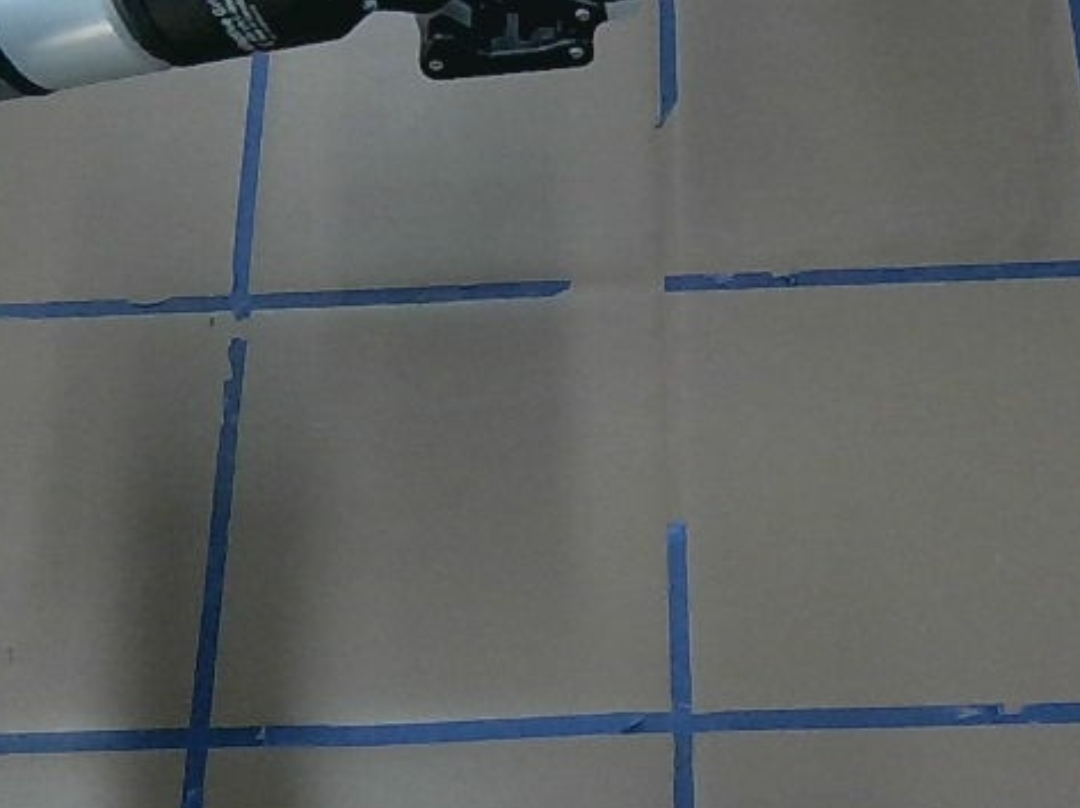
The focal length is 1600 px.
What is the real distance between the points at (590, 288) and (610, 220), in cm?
4.3
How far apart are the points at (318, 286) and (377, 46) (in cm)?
15.8
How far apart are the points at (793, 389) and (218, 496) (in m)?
0.311
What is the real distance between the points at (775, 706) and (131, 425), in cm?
37.7
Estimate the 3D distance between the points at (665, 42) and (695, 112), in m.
0.050
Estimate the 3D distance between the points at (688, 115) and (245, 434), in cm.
30.9
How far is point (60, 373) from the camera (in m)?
0.882
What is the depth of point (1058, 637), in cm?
79.5
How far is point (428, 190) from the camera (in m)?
0.916
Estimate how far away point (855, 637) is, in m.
0.797
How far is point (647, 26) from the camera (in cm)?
95.1
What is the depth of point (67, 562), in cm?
83.5
